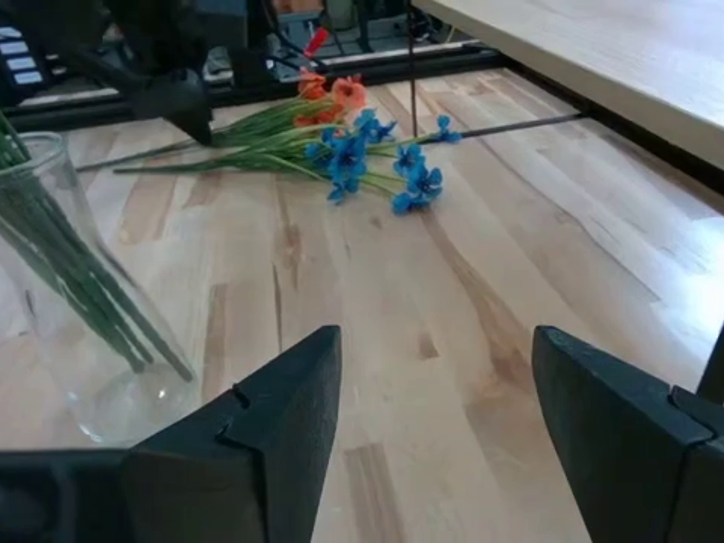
depth to point (472, 329):
287 mm
camera-nearest of point (438, 294) and point (551, 417):
Point (551, 417)
measured distance point (551, 417) to point (248, 361):
221 mm
camera-to-point (104, 162) distance:
552 mm
point (403, 266) depth estimate:
344 mm
closer to camera (point (673, 227) vs point (248, 361)):
Point (248, 361)
3D distance between point (438, 294) and point (104, 162):
424 mm
dist point (673, 227) to point (403, 266):
203 mm
